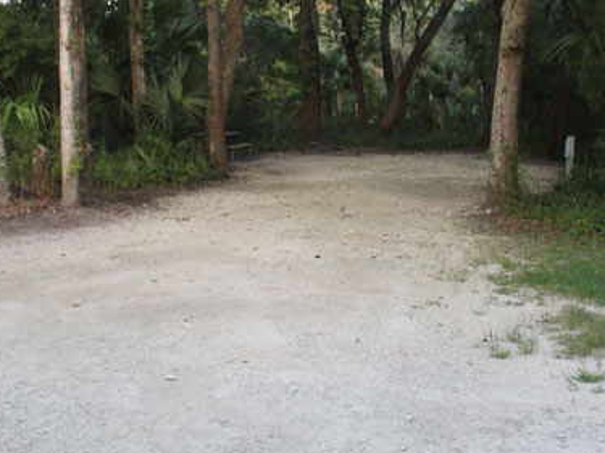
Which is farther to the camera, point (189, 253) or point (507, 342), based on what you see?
point (189, 253)

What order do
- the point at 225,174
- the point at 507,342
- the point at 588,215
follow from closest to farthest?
the point at 507,342, the point at 588,215, the point at 225,174

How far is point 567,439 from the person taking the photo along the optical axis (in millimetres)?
3631

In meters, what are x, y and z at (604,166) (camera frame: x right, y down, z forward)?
(3.90, -0.78, 10.52)

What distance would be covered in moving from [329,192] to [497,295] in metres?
6.09

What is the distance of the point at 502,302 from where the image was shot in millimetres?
6061

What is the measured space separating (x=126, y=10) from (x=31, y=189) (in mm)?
6192

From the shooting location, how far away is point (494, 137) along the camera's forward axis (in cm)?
1001

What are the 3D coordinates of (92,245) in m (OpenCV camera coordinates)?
(-2.12, 0.19, 8.23)

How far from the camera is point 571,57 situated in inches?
556

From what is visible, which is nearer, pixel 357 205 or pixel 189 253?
pixel 189 253

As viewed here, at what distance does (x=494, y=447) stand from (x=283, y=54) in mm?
19786

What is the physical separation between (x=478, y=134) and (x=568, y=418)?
1740 centimetres

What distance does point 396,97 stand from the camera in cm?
2109

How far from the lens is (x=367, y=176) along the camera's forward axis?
47.1 feet

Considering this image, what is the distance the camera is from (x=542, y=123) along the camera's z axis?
1884 centimetres

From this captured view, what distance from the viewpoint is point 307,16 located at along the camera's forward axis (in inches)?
741

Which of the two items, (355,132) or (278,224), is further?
(355,132)

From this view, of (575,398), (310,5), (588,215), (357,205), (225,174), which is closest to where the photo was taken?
(575,398)

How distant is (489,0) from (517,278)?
13265 mm

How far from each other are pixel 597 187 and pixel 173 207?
5444mm

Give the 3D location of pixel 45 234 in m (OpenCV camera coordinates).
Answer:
(-2.75, 0.08, 8.72)

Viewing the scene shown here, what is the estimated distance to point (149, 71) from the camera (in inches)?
589
